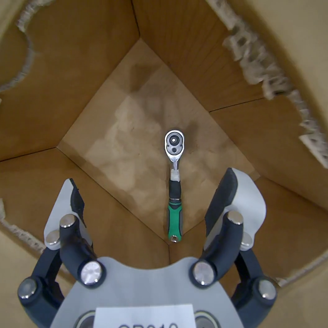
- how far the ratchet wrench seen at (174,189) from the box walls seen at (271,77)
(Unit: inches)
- 7.7 inches
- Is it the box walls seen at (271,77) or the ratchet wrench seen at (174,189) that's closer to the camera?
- the box walls
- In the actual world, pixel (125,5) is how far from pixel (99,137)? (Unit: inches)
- 6.9 inches
